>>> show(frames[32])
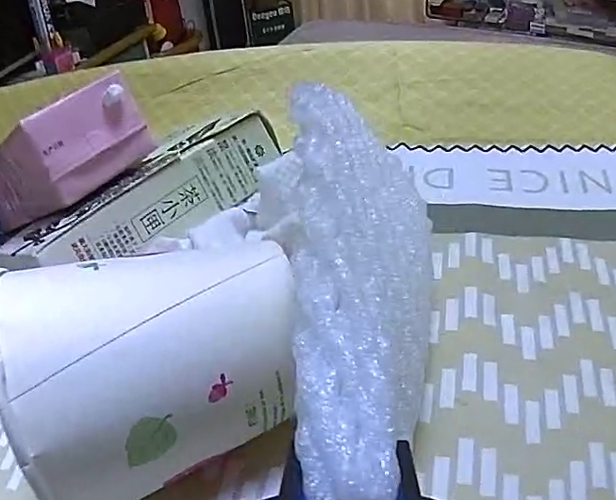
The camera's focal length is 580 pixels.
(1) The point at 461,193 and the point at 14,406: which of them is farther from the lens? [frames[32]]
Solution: The point at 461,193
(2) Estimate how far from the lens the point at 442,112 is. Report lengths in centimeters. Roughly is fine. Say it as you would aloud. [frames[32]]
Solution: Thirty-two centimetres
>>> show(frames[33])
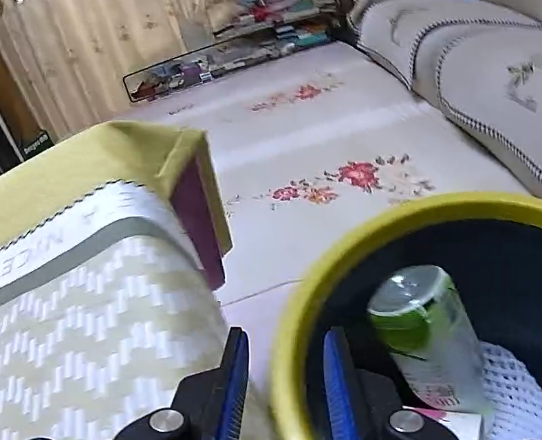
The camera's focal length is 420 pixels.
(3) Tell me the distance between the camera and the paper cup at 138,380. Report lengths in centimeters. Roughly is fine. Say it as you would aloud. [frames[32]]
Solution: Thirteen centimetres
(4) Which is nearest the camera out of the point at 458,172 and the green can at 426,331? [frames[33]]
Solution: The green can at 426,331
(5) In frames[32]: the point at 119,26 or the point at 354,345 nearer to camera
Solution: The point at 354,345
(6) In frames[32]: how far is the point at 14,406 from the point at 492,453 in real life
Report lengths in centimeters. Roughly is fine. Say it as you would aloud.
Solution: Thirteen centimetres
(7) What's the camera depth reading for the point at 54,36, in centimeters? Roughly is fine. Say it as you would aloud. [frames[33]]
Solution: Two hundred thirty-one centimetres
